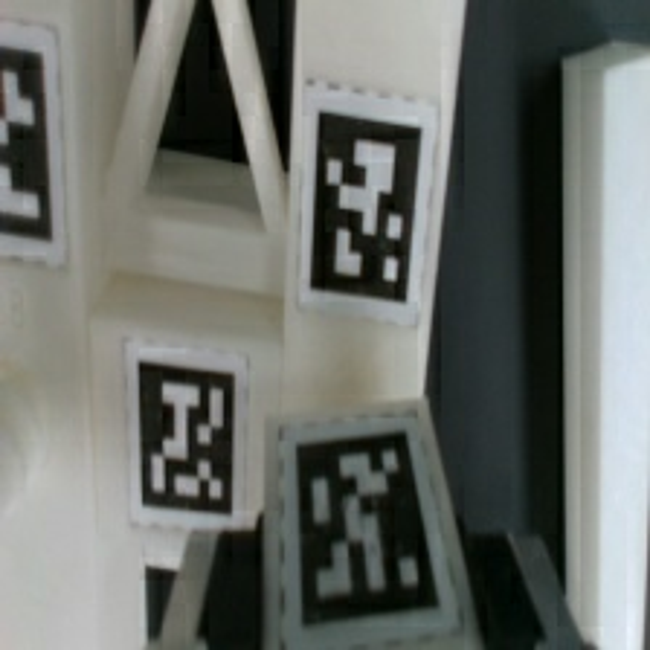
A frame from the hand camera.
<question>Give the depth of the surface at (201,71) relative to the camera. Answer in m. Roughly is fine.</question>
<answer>0.18 m</answer>
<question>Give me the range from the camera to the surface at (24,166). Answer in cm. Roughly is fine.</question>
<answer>11 cm</answer>
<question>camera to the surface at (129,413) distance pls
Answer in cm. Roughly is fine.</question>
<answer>13 cm</answer>
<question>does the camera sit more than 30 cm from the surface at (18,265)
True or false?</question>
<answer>false</answer>
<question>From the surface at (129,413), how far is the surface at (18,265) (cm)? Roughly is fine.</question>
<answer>3 cm</answer>
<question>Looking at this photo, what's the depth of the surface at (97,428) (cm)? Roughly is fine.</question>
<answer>13 cm</answer>
